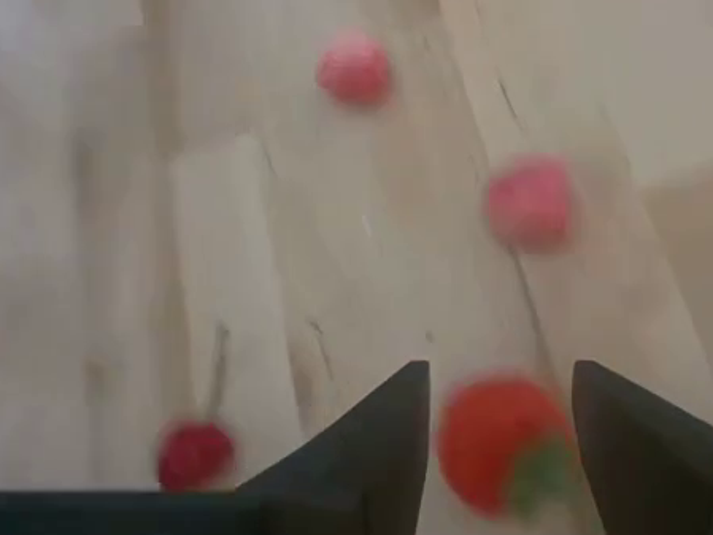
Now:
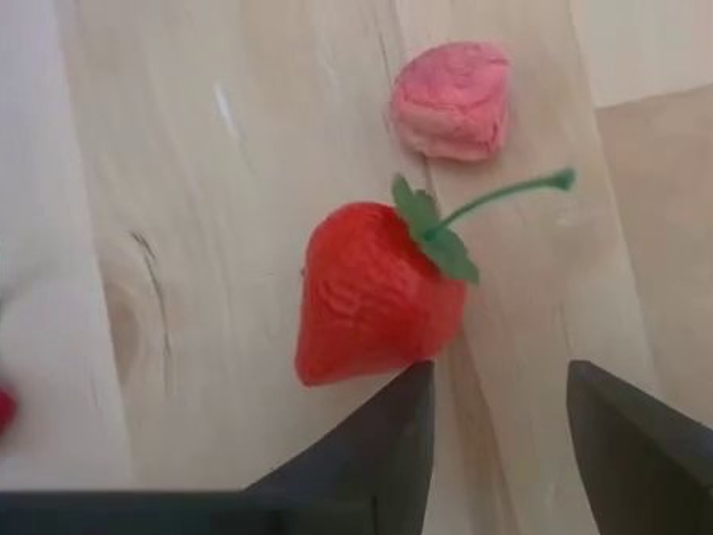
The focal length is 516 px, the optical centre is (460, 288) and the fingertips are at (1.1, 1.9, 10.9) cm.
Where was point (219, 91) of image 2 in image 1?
[366, 219]
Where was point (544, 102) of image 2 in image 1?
[599, 193]
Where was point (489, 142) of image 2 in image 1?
[558, 227]
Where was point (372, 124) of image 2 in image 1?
[472, 227]
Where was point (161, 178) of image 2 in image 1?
[327, 281]
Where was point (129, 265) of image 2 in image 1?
[306, 345]
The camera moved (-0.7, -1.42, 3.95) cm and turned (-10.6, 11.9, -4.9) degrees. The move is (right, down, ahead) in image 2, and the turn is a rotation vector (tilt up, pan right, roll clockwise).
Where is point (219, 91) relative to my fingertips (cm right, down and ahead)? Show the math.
Match in image 1: (366, 219)
Lens distortion: small
With the camera's turn undone = (366, 219) rotated by (10.6, -11.9, 4.9) degrees = (253, 96)
Shift in x = 253 - 219 = 34 px
Pixels from centre = 253 - 460 = -207 px
Depth = (focal length * move right - pixels from centre * move ahead) / shift = (516 * (-0.7) - (-207) * 3.95) / 34 = (-361.2 - (-817.65)) / 34 = 456.45 / 34 = 13.4 cm
Right of the camera = (x - centre x) * depth / focal length = (219 - 460) * 13.4 / 516 = -6.3 cm
Down from the camera = (y - centre y) * depth / focal length = (91 - 288) * 13.4 / 516 = -5.1 cm
From the fingertips = (right, down, depth) - fingertips = (-6.3, -5.1, 13.4) - (1.1, 1.9, 10.9) = (-7.4, -7.0, 2.5) cm
Between the fingers? no
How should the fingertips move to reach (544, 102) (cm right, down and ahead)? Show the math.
Match in image 1: (599, 193)
Lens distortion: small
With the camera's turn undone = (599, 193) rotated by (10.6, -11.9, 4.9) degrees = (504, 103)
Shift in x = 504 - 544 = -40 px
Pixels from centre = 504 - 460 = 44 px
Depth = (focal length * move right - pixels from centre * move ahead) / shift = (516 * (-0.7) - 44 * 3.95) / (-40) = (-361.2 - 173.8) / (-40) = -535 / (-40) = 13.4 cm
Right of the camera = (x - centre x) * depth / focal length = (544 - 460) * 13.4 / 516 = 2.2 cm
Down from the camera = (y - centre y) * depth / focal length = (102 - 288) * 13.4 / 516 = -4.8 cm
From the fingertips = (right, down, depth) - fingertips = (2.2, -4.8, 13.4) - (1.1, 1.9, 10.9) = (1.1, -6.7, 2.5) cm
Between the fingers? no
